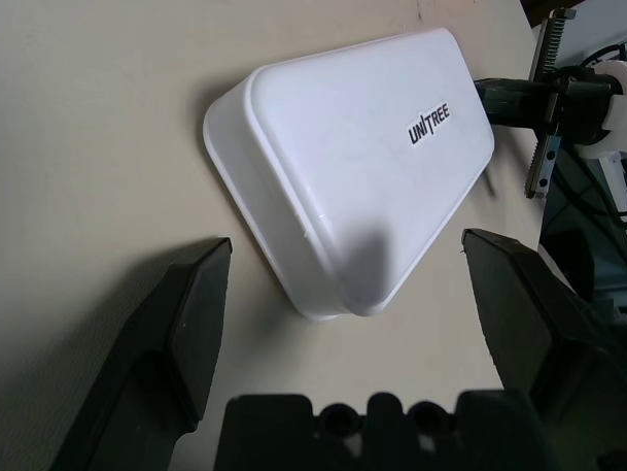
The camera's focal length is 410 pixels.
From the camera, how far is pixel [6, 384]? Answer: 0.085 m
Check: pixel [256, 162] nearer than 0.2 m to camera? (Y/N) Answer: Y
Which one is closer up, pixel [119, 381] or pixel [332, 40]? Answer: Pixel [119, 381]
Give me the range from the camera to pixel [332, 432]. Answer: 0.066 m
